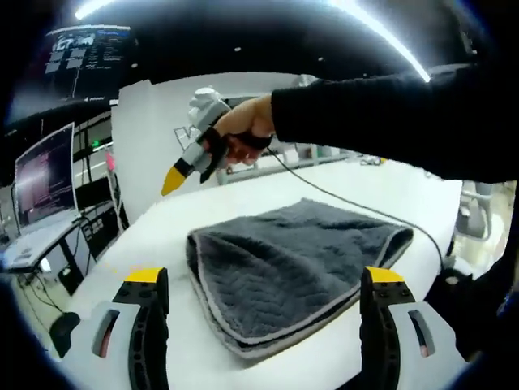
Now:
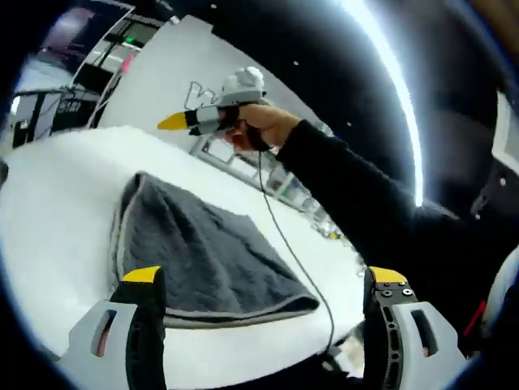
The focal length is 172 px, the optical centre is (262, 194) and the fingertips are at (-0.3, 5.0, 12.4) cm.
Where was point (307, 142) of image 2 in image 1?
[290, 107]
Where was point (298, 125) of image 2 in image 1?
[271, 101]
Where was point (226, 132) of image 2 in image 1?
[227, 156]
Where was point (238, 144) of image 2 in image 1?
[244, 157]
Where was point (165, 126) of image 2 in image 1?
[169, 189]
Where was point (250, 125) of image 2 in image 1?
[236, 134]
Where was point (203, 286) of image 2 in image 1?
[304, 289]
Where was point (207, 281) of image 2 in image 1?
[305, 282]
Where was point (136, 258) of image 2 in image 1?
[232, 305]
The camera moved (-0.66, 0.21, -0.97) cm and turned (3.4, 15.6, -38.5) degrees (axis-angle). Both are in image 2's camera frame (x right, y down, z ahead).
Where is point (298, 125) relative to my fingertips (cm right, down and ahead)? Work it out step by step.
Same point in image 1: (271, 101)
Lens distortion: too large to triangulate
Estimated depth ≈ 26.5 cm
Right of the camera ≈ 5.9 cm
Down from the camera ≈ -11.4 cm
From the fingertips = (right, down, depth) - fingertips = (5.9, -11.4, 26.5) - (-0.3, 5.0, 12.4) = (6.2, -16.4, 14.1) cm
Would closing now pinch that exact spot? no
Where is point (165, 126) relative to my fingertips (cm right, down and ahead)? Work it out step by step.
Same point in image 1: (169, 189)
Lens distortion: too large to triangulate
Estimated depth ≈ 22.9 cm
Right of the camera ≈ -15.5 cm
Down from the camera ≈ -10.9 cm
From the fingertips = (right, down, depth) - fingertips = (-15.5, -10.9, 22.9) - (-0.3, 5.0, 12.4) = (-15.2, -15.9, 10.5) cm
Would closing now pinch that exact spot? no
